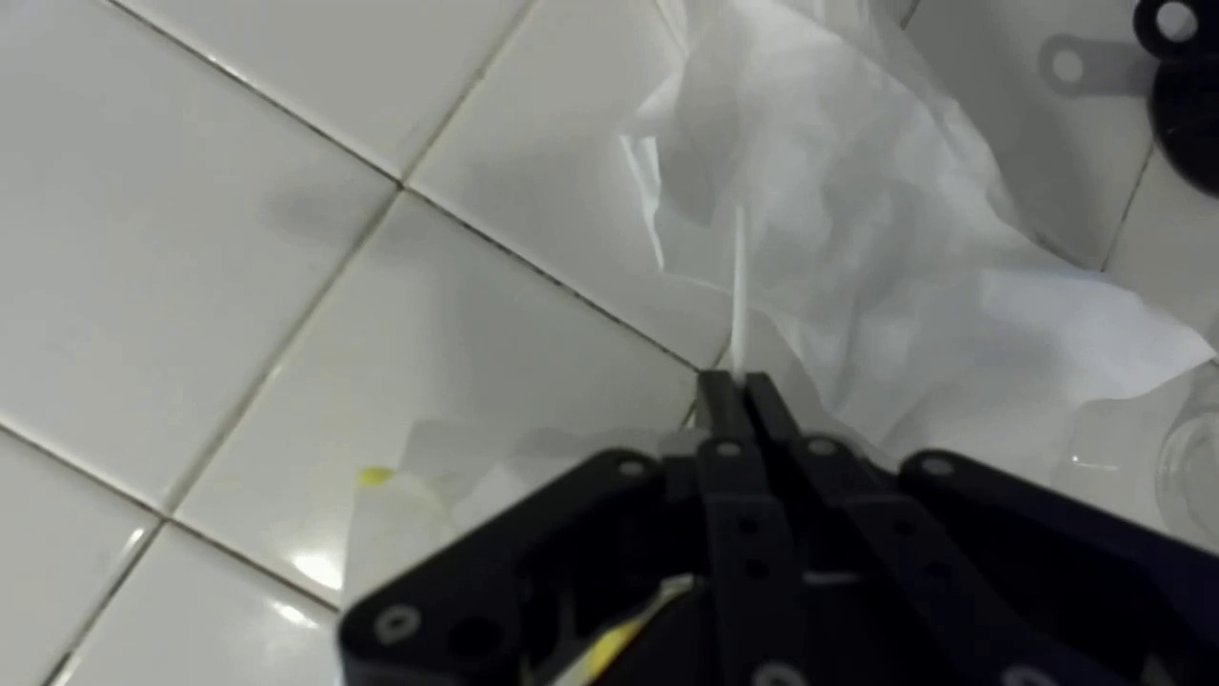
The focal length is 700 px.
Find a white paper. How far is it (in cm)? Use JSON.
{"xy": [958, 339], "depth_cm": 22.9}
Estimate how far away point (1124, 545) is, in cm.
10.0
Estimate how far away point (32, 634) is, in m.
0.174
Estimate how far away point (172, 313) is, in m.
0.190
